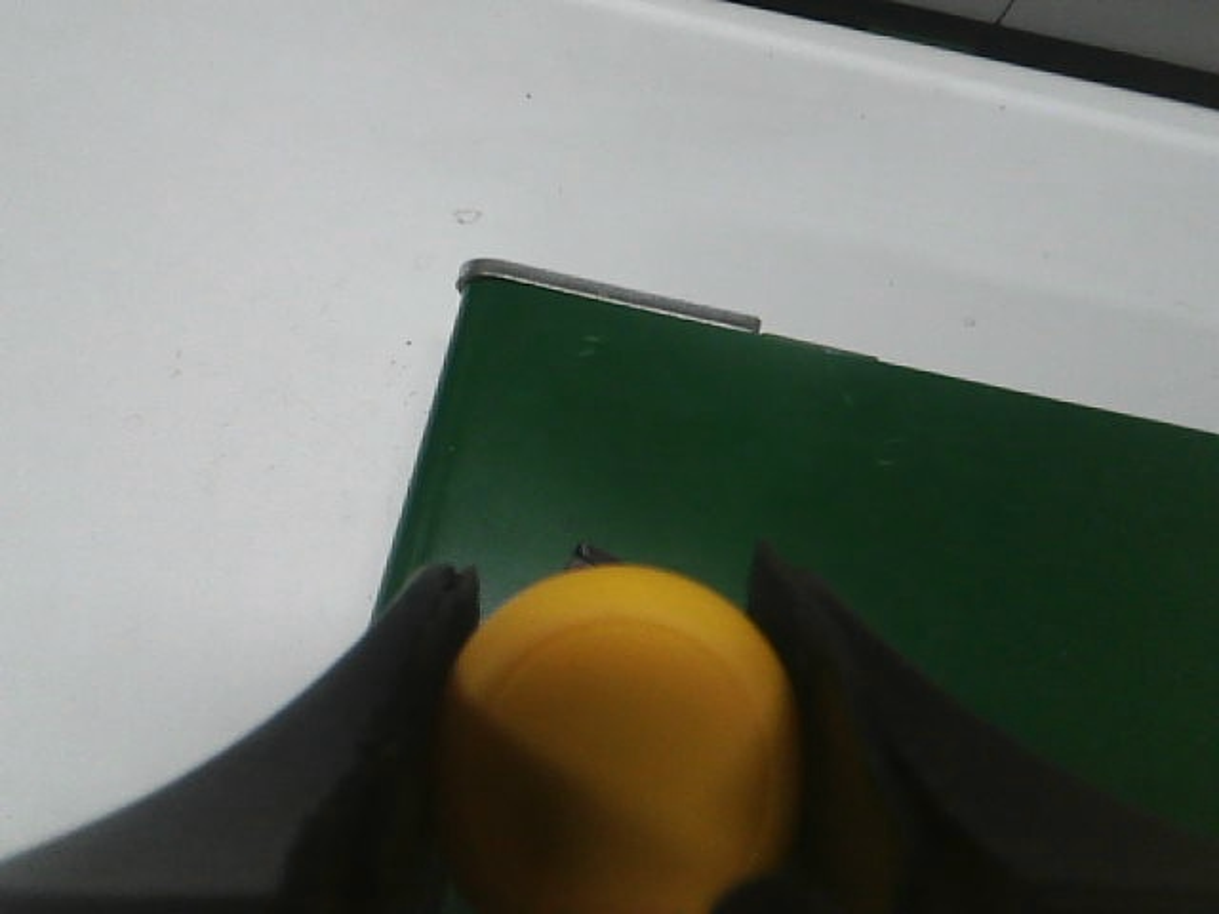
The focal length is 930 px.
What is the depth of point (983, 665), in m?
0.225
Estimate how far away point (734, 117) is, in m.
0.352
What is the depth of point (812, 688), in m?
0.100
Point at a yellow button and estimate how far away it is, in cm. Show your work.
Position in the image: (619, 772)
Endpoints: (440, 739), (797, 739)
Span in pixels = 797 − 440 = 357 px
Physical span ≈ 3.8 cm
Depth = focal length × physical span ÷ span in pixels = 930 × 3.8 ÷ 357 = 9.9 cm
